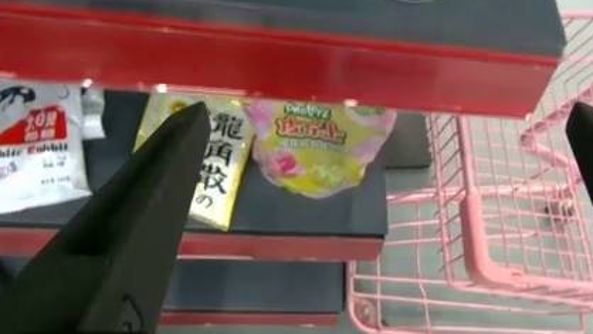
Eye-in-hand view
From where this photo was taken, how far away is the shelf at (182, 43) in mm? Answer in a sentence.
The scene depth at the shelf at (182, 43) is 235 millimetres.
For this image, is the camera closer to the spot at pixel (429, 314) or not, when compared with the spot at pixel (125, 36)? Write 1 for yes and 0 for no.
0
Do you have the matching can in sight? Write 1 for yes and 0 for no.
0
